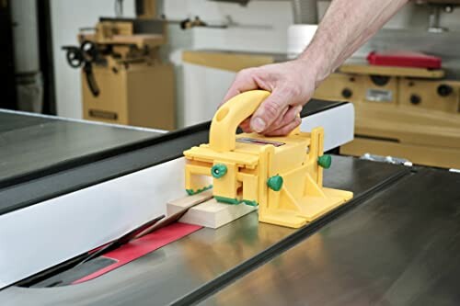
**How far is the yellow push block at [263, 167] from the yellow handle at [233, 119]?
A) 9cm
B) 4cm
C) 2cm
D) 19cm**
A)

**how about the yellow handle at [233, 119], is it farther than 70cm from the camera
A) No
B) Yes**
B)

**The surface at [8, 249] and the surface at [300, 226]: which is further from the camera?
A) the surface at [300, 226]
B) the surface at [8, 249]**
A)

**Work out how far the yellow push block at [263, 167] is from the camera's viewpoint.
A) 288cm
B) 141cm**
B)

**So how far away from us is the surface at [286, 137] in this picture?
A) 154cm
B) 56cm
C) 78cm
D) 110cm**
A)

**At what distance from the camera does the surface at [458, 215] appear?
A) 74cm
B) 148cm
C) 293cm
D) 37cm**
B)

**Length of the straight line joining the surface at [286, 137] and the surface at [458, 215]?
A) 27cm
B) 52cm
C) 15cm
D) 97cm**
A)

